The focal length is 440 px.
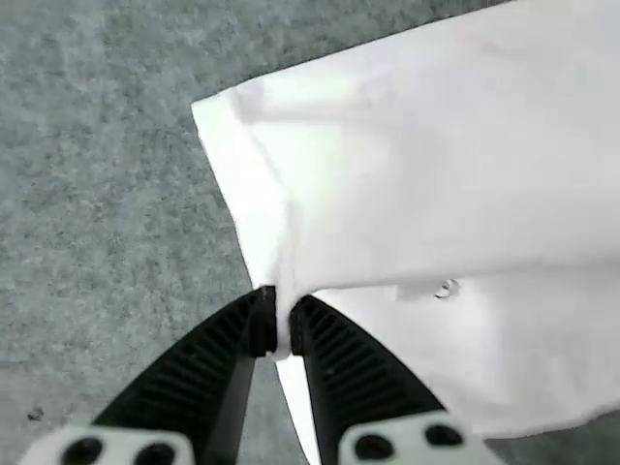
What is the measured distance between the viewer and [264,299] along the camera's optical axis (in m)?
0.126

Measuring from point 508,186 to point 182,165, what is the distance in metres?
0.133

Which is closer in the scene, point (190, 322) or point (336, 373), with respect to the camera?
point (336, 373)

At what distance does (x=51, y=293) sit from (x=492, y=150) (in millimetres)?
204

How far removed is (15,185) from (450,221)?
0.189 m

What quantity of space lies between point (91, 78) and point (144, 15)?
35mm

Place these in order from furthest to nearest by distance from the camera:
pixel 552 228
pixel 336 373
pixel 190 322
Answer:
pixel 190 322 > pixel 552 228 > pixel 336 373

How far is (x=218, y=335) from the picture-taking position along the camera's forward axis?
0.351 feet

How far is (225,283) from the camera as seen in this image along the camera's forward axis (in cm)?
20.2

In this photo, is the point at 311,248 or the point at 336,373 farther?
the point at 311,248

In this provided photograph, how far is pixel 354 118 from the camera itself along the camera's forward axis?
6.88 inches

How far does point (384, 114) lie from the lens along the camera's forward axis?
174 millimetres

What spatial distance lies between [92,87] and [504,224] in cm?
17.7

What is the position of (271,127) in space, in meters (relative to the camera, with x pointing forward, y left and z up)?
(0.179, 0.010, 0.041)

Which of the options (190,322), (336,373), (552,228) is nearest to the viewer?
(336,373)

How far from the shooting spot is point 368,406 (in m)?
0.085

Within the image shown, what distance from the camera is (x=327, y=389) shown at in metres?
0.091

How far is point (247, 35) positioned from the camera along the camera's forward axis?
0.592 feet

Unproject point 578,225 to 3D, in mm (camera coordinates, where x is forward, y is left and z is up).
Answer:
(163, -104, 1)

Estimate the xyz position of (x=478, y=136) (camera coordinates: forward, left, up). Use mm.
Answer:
(170, -69, 35)

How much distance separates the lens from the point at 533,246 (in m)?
0.166

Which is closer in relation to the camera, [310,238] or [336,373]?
[336,373]

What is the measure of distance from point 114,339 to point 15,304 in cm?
5.0
